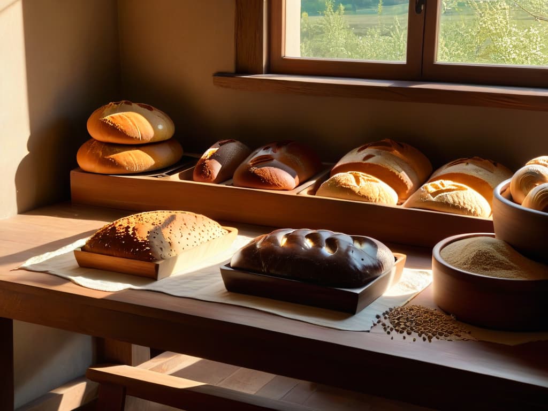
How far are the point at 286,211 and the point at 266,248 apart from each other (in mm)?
466

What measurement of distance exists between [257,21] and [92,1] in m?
0.58

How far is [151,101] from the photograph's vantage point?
8.29 ft

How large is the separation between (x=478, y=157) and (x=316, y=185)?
484 millimetres

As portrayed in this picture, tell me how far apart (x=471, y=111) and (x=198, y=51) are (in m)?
0.96

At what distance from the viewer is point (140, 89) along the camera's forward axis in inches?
99.7

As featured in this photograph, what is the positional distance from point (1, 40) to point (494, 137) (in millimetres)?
1487

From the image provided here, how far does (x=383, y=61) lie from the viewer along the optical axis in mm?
2193

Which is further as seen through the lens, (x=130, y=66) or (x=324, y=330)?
(x=130, y=66)

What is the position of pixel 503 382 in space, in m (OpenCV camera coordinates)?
(0.39, 0.30, 1.17)

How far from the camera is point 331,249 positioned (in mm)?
1482

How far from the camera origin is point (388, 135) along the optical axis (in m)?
2.19

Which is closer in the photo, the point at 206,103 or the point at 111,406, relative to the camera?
the point at 111,406

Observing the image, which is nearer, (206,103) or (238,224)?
(238,224)

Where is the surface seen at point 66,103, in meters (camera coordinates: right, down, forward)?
(-0.70, -0.34, 2.29)

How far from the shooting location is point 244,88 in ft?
7.52

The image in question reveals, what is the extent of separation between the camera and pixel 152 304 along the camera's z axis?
146cm

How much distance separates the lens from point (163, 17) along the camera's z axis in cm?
242

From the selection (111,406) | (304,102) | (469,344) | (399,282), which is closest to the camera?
(469,344)

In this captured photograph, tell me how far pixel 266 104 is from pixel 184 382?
1.01 meters

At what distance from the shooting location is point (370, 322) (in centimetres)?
137

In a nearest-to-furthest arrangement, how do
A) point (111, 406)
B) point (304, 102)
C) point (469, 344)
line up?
point (469, 344) → point (111, 406) → point (304, 102)

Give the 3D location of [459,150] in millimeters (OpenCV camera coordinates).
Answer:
(574, -171, 2105)
